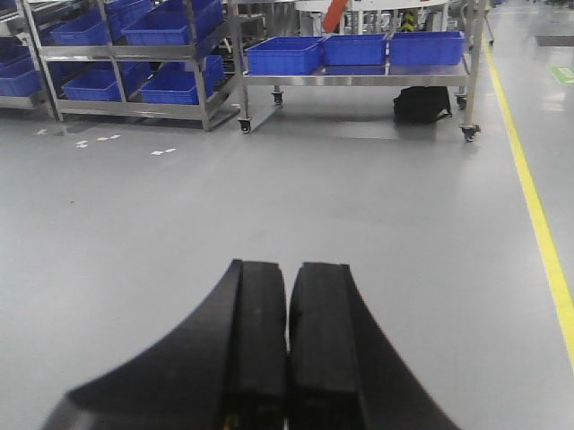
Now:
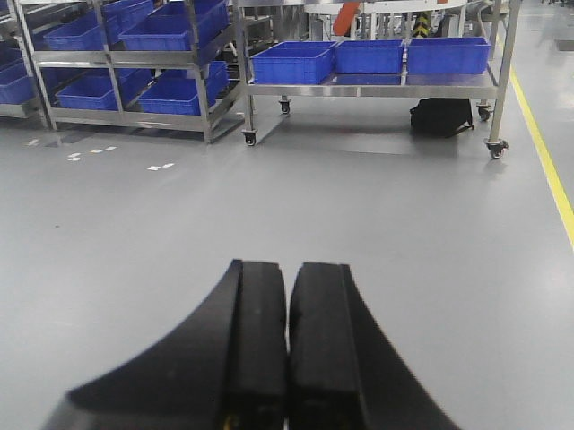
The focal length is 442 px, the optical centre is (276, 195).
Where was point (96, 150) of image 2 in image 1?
[102, 138]
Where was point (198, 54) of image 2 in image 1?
[196, 48]
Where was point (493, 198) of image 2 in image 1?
[464, 174]
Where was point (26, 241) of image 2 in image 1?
[43, 215]
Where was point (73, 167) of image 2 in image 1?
[80, 153]
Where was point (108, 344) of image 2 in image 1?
[123, 293]
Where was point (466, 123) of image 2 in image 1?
[445, 110]
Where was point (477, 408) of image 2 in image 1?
[435, 333]
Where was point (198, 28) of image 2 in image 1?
[195, 24]
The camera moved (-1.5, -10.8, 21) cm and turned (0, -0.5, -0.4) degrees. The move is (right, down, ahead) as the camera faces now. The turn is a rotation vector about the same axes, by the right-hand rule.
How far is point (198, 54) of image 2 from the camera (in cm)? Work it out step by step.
Match in image 1: (196, 48)
Lens distortion: small
Without the rotation = (196, 48) rotated by (0, 0.5, 0.4) degrees = (201, 48)
Parallax in y = 48 - 54 = -6 px, too small to triangulate
Depth ~ 260.0 cm
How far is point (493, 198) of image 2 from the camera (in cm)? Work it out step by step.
Match in image 1: (464, 174)
Lens distortion: small
Without the rotation = (464, 174) rotated by (0, 0.5, 0.4) degrees = (469, 175)
Parallax in x = 469 - 493 = -24 px
Pixels from centre = 469 - 276 = 193 px
Depth = (focal length * move right - pixels from centre * move ahead) / parallax = (442 * (-1.5) - 193 * 21) / (-24) = (-663 - 4053) / (-24) = -4716 / (-24) = 196.5 cm
